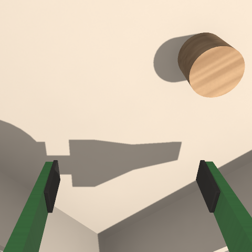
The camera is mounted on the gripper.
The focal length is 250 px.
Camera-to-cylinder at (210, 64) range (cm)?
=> 10.5 cm.
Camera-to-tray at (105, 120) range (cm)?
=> 14.3 cm.
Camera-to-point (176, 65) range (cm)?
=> 12.7 cm.
